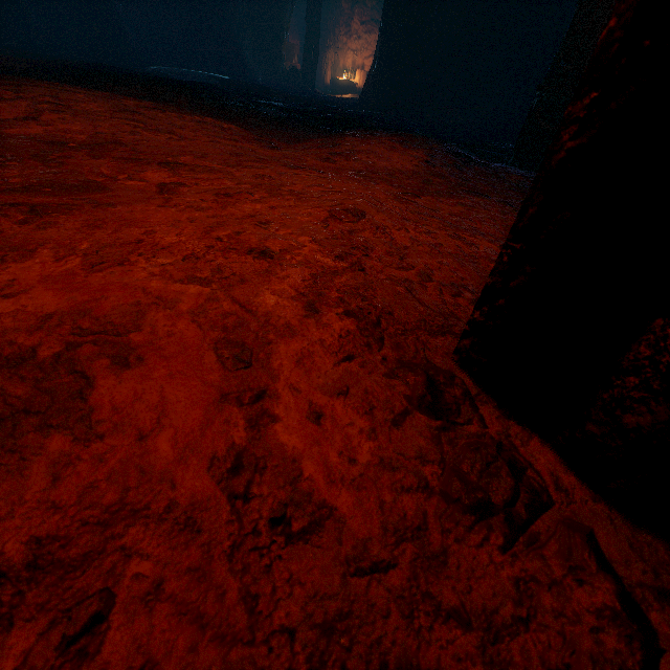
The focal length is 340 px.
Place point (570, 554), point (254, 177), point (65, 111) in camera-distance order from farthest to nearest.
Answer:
point (65, 111) > point (254, 177) > point (570, 554)

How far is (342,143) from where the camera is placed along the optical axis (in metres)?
2.97

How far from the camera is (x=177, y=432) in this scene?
1.65ft

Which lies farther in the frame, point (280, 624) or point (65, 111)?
point (65, 111)

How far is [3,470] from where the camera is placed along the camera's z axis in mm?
432

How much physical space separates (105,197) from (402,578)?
4.95ft

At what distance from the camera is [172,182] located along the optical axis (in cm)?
151

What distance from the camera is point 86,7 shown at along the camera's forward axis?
310 inches

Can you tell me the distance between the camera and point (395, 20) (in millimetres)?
7195

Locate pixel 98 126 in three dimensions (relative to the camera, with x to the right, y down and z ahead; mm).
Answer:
(-1510, -1336, 2143)

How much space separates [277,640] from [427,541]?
0.21 m

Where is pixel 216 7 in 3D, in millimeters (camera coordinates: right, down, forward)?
(-3284, -9041, 9258)

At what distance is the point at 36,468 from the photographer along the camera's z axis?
1.48 ft

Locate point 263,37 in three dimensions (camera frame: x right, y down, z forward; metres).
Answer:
(-2.41, -10.02, 11.27)

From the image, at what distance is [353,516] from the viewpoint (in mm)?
471

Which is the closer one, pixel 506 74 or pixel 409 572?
pixel 409 572

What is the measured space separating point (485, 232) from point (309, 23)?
584 inches

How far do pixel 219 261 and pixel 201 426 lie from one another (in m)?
0.51

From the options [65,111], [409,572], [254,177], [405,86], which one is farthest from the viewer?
[405,86]

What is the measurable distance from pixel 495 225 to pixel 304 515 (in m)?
1.90

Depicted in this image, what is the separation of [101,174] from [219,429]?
1551 millimetres

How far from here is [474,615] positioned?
0.40 meters

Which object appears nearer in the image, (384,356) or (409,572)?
(409,572)
